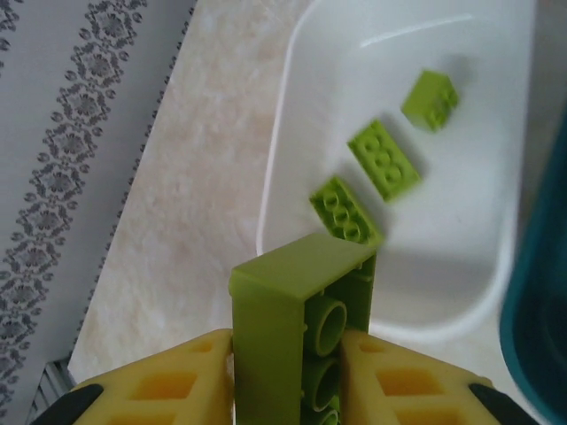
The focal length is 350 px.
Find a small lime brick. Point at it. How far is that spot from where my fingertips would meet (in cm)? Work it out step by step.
Where the fingertips would meet: pixel (286, 347), depth ≈ 9.3 cm
Small lime brick: pixel (430, 104), depth ≈ 23.4 cm
Ahead = object depth - fingertip depth = 23.4 - 9.3 = 14.1 cm
Right of the fingertips ≈ 9.8 cm
Down from the fingertips ≈ -11.1 cm
Total distance = √(ahead² + right² + down²) = √(14.1² + 9.8² + (-11.1)²) = 20.4 cm
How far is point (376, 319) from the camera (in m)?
0.202
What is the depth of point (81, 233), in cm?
55.3
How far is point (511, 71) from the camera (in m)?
0.232
